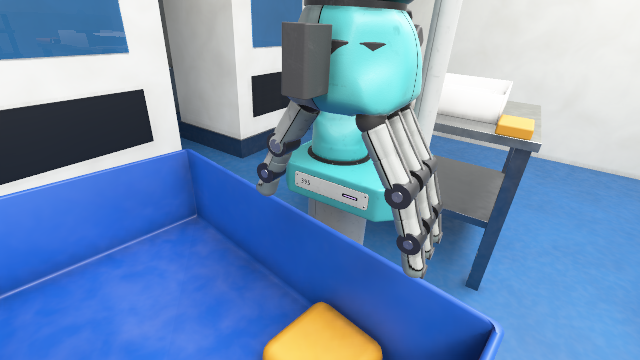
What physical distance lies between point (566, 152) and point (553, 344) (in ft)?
8.427

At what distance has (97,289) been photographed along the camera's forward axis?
0.422 metres

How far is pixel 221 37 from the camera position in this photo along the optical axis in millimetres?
2544

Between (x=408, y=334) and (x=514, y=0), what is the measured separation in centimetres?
369.8

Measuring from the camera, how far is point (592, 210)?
2.411 metres

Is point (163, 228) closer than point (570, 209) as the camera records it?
Yes

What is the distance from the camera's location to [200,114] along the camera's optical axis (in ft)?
9.996

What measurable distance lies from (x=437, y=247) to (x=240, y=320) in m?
1.744

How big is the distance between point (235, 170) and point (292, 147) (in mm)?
2578

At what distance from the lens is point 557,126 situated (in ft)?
10.362

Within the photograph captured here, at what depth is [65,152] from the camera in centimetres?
182.7

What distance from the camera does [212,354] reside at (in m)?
0.350

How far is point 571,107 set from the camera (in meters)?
3.045

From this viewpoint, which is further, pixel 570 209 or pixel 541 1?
pixel 541 1

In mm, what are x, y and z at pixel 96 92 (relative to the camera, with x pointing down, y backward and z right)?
(-525, -1882, -1341)

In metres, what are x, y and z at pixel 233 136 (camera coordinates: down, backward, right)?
(-0.403, -2.906, -0.802)

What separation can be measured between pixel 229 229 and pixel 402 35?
1.431ft

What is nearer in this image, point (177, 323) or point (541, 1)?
point (177, 323)

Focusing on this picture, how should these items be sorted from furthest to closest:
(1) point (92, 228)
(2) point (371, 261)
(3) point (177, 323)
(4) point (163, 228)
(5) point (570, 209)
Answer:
1. (5) point (570, 209)
2. (4) point (163, 228)
3. (1) point (92, 228)
4. (3) point (177, 323)
5. (2) point (371, 261)

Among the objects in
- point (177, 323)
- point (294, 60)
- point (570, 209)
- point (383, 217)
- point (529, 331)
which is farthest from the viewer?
point (570, 209)

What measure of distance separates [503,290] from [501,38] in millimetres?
2646

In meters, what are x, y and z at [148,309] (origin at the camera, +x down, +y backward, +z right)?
(0.164, -0.398, -0.218)

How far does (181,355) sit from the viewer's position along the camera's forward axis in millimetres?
347
